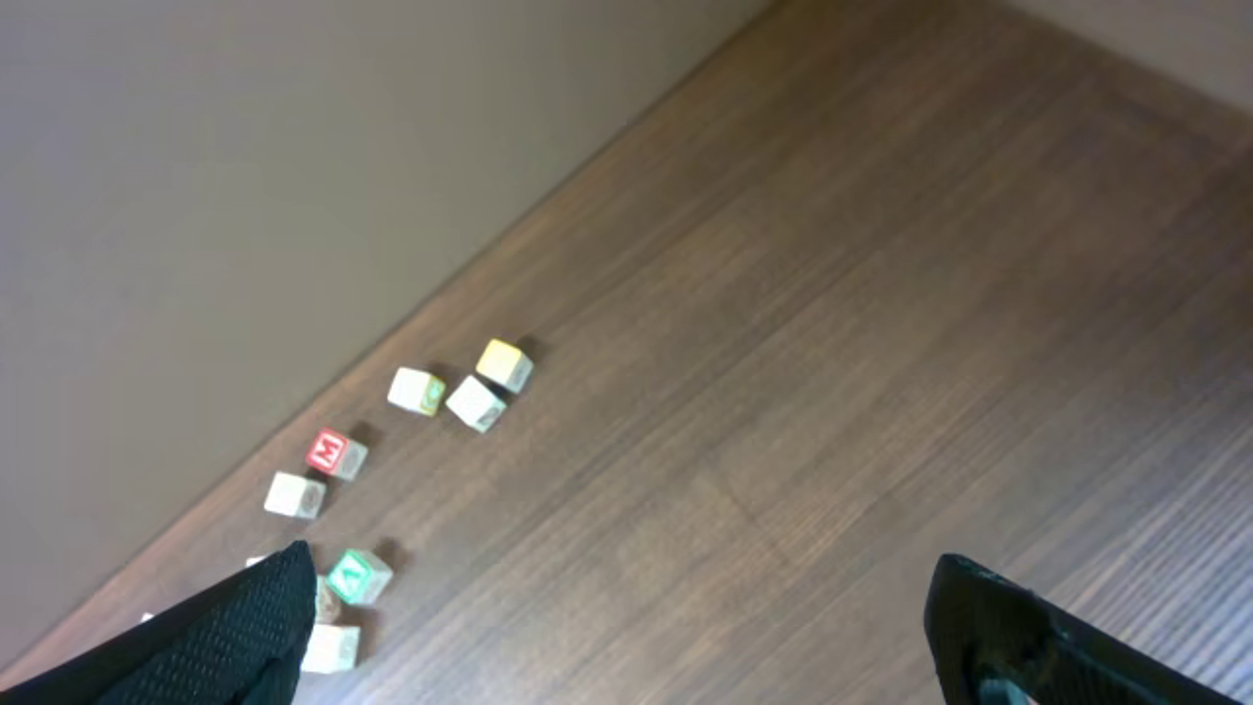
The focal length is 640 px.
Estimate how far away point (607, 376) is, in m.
0.529
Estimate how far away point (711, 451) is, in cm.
48.6
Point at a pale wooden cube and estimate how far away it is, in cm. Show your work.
Pixel: (298, 492)
Edge pixels: (271, 489), (319, 504)
Apparent size = sqrt((319 - 271)^2 + (504 - 489)^2) = 50 px
Actual size: about 4.0 cm
Depth = focal length * actual size / apparent size = 640 * 4.0 / 50 = 51.2 cm
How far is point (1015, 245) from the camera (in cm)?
49.3
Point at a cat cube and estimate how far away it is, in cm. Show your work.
Pixel: (359, 576)
Edge pixels: (338, 561), (379, 593)
Apparent size = sqrt((379 - 338)^2 + (593 - 561)^2) = 52 px
Actual size: about 3.9 cm
Depth = focal length * actual size / apparent size = 640 * 3.9 / 52 = 48.0 cm
